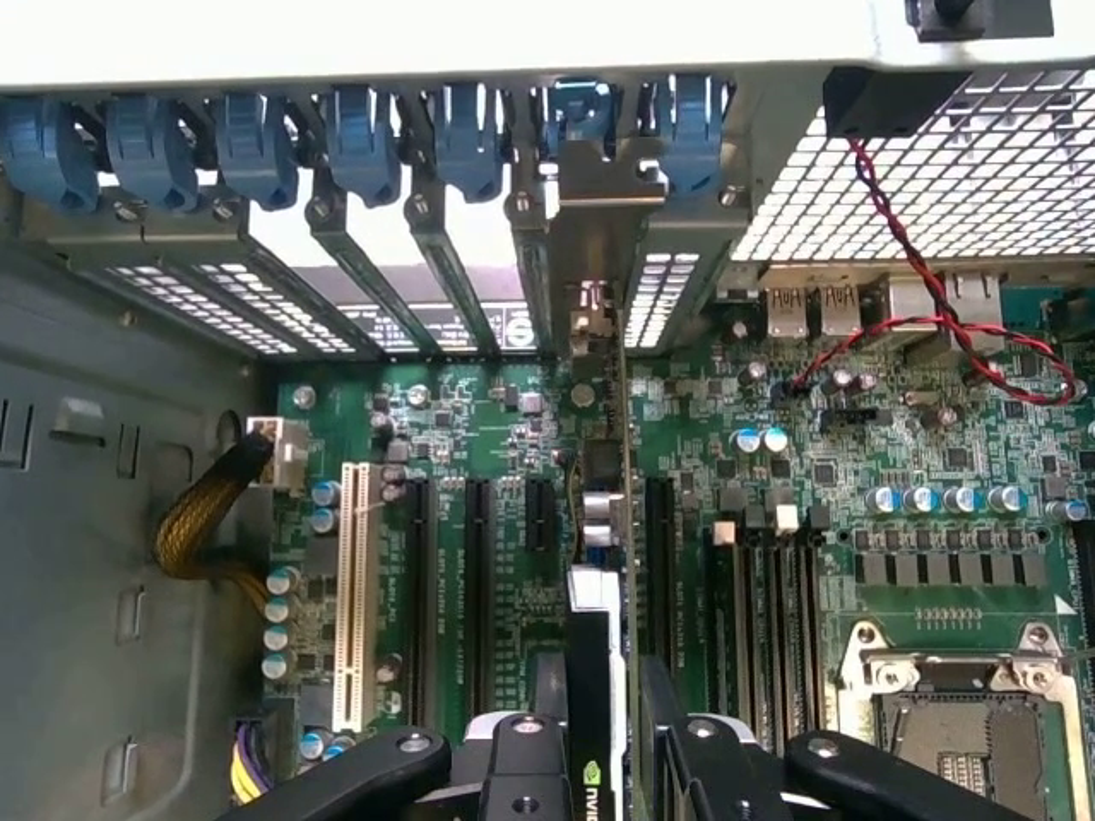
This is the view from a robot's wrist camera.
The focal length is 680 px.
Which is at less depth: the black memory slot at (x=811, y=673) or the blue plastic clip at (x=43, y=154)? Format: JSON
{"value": "blue plastic clip"}

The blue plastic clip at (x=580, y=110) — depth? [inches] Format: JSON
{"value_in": 4.9}

